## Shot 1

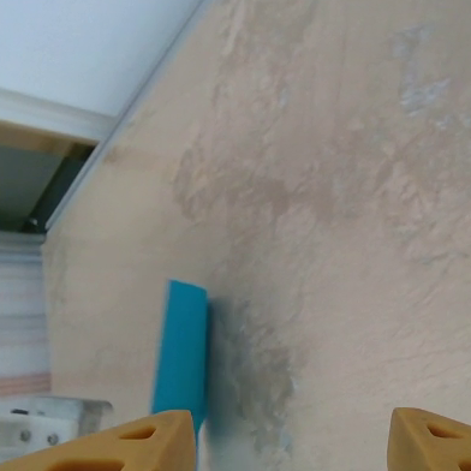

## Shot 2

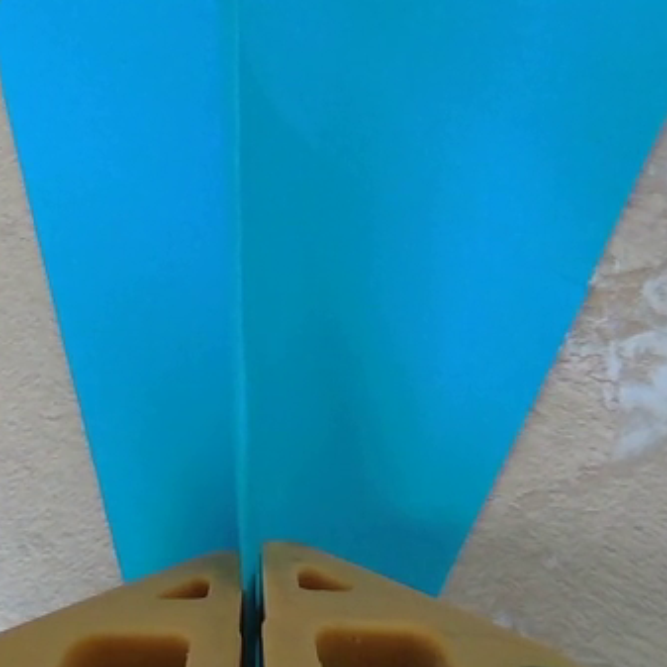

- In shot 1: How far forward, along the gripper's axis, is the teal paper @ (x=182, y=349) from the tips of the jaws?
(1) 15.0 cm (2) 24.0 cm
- 2
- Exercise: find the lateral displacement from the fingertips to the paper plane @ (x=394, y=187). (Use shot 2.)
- 1.9 cm right
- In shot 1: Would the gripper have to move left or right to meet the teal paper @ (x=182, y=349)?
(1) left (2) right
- 1
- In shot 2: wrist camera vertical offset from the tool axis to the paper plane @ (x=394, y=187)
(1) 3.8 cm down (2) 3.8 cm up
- 2
